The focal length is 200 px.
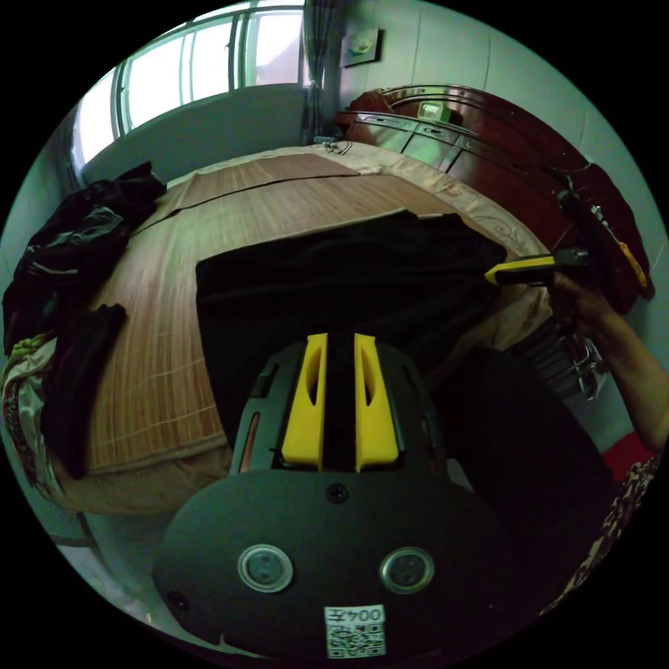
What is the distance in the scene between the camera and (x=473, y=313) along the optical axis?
263 millimetres

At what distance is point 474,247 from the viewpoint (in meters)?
0.355

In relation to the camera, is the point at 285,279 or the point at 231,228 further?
the point at 231,228

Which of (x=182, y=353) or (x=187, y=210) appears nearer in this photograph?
(x=182, y=353)

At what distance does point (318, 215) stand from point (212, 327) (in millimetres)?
380

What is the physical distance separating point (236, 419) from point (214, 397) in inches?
1.57

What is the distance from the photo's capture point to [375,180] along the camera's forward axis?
0.662 meters

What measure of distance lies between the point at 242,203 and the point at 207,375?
0.556 m

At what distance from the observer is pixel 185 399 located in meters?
0.198

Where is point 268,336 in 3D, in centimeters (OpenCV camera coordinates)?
(-8.6, -0.5, 23.7)

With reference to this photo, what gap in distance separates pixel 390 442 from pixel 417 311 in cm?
23.0

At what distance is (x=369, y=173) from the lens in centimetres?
70.9

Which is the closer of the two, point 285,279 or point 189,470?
point 189,470

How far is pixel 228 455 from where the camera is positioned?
183 millimetres

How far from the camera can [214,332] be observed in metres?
0.236

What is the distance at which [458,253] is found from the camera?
353 mm

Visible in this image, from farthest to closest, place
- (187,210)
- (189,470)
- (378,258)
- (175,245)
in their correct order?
(187,210), (175,245), (378,258), (189,470)

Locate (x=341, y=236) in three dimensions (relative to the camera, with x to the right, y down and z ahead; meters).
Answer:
(0.006, -0.190, 0.332)

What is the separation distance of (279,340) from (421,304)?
204 millimetres

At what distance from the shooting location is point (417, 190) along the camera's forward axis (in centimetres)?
64.0

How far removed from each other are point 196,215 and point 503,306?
0.864m

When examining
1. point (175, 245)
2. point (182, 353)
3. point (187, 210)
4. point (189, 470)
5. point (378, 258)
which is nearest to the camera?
point (189, 470)

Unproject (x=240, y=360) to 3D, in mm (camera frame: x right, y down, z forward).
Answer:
(-117, 24, 220)
